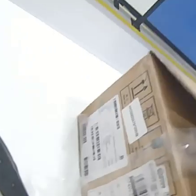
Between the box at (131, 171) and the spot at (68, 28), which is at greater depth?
The spot at (68, 28)
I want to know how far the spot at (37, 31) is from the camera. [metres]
Approx. 0.419 m
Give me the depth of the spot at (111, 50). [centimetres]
Approx. 201.4 cm
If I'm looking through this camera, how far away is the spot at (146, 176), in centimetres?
Approx. 21.3 cm
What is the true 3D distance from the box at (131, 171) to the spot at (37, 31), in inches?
Approx. 12.3 in
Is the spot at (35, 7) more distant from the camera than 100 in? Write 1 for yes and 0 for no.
0
